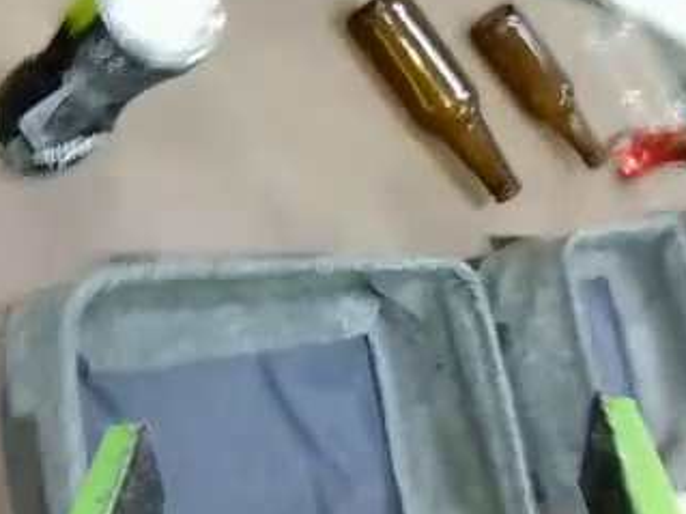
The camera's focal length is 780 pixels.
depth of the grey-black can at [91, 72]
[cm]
about 30.0 cm
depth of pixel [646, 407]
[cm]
about 71.4 cm
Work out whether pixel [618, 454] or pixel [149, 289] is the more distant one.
pixel [149, 289]
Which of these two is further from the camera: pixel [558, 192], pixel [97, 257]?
pixel [558, 192]
